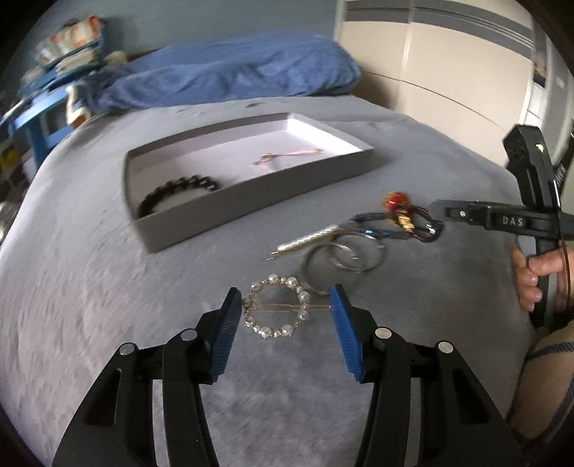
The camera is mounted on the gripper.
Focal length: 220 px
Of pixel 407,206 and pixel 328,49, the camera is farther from pixel 328,49.
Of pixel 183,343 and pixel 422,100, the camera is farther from pixel 422,100.
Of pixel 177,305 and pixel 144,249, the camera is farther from pixel 144,249.
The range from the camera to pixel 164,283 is 14.2 cm.
